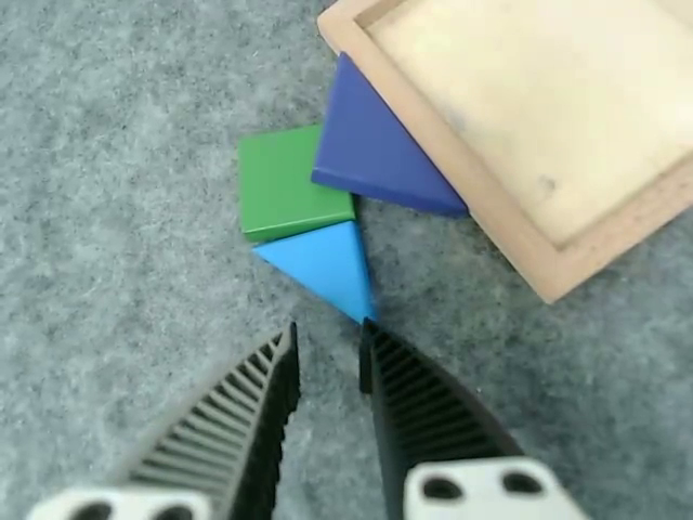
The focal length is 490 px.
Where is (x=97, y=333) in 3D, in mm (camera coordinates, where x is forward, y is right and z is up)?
(160, -76, -25)

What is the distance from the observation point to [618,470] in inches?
4.74

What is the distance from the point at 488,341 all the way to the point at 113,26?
0.189m

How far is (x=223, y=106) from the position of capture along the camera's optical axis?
0.580ft

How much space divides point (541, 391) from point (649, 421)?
0.026 meters

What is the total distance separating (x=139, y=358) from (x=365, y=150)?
0.094m

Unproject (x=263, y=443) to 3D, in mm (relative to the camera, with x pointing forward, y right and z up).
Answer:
(93, -13, -35)

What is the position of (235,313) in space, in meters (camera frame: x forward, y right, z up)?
(0.150, -0.030, -0.017)

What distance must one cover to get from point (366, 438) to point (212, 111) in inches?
4.80

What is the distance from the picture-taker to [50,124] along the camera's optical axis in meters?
0.195

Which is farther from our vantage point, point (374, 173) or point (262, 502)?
point (374, 173)

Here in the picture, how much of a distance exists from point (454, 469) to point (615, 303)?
79 millimetres

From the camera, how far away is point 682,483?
11.7cm

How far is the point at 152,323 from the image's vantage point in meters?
0.156

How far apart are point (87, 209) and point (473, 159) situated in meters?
0.133

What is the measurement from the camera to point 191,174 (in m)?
0.170

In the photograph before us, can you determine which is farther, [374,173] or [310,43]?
[310,43]

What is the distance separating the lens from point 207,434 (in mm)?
91

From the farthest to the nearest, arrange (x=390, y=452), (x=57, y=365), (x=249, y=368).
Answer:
(x=57, y=365), (x=249, y=368), (x=390, y=452)

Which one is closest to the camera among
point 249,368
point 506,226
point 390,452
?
point 390,452

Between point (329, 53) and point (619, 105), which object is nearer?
point (619, 105)

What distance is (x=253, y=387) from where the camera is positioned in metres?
0.103

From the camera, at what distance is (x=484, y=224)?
132mm
